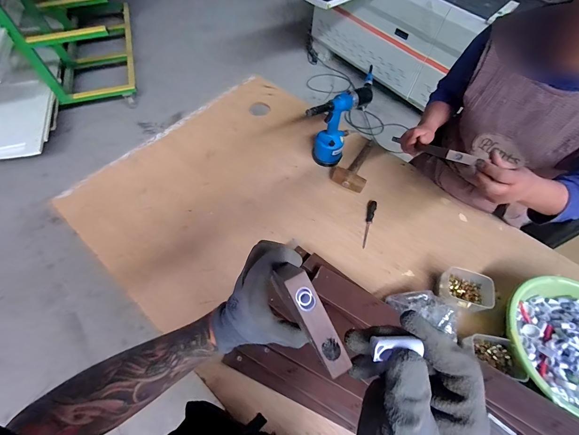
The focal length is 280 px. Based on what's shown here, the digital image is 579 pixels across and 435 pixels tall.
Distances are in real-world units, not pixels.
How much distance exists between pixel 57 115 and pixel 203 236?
2101 mm

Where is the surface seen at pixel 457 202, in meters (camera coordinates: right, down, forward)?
(0.634, -0.058, 1.045)

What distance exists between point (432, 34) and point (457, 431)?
235.3 centimetres

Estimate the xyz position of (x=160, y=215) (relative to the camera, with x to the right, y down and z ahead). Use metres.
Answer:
(-0.447, -0.006, 0.959)

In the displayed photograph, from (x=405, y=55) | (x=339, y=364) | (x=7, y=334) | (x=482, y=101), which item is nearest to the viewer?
(x=339, y=364)

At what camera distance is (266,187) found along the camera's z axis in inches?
40.23

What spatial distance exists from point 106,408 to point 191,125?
3.558ft

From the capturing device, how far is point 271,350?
72.2 cm

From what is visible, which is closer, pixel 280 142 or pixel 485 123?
pixel 485 123

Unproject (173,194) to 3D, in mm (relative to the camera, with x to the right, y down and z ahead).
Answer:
(-415, -81, 985)

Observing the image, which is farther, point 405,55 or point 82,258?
point 405,55

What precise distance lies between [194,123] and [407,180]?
0.923 meters

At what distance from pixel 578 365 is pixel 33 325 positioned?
7.398 ft

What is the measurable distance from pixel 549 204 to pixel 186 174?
40.75 inches

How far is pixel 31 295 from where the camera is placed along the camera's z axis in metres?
1.565

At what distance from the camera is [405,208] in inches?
40.56

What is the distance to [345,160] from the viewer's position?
1174 millimetres

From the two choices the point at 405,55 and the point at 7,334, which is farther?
the point at 405,55

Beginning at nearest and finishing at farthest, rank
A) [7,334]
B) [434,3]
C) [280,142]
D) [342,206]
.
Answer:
[342,206]
[280,142]
[7,334]
[434,3]

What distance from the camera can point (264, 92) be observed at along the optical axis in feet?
4.408

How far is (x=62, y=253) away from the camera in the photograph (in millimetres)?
1663

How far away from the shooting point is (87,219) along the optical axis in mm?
932

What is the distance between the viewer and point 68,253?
5.447ft
